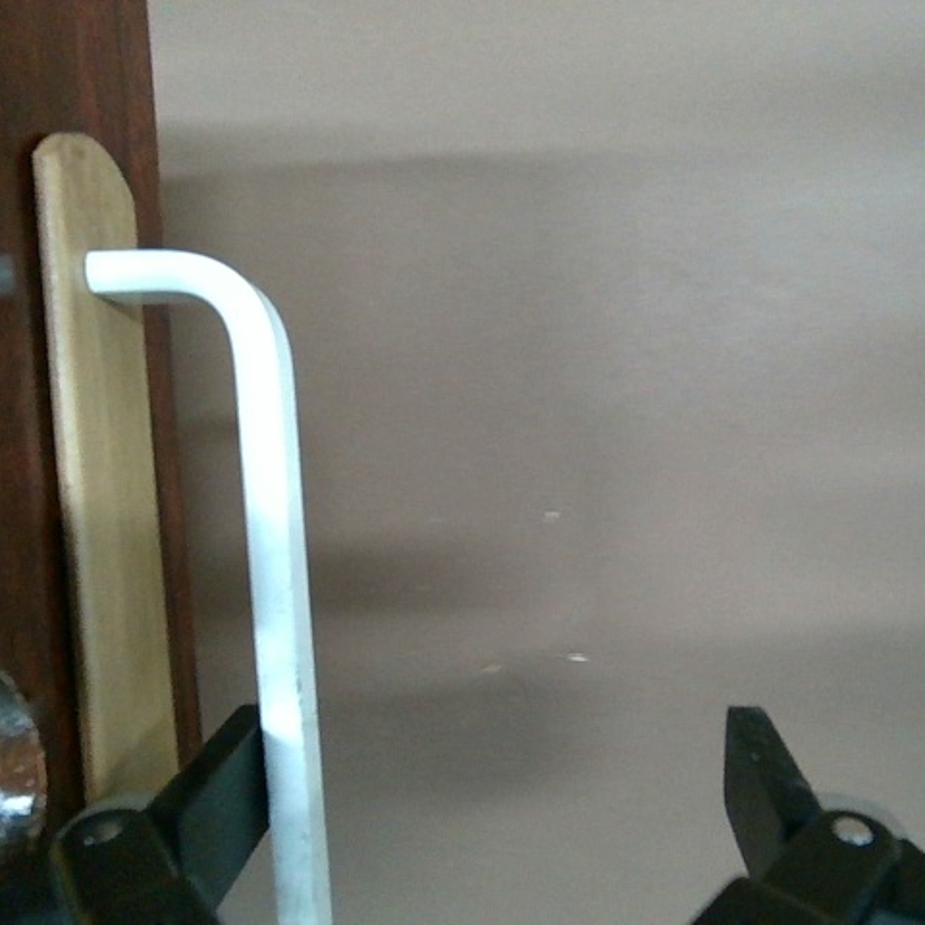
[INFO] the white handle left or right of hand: left
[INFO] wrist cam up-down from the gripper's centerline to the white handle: 10cm up
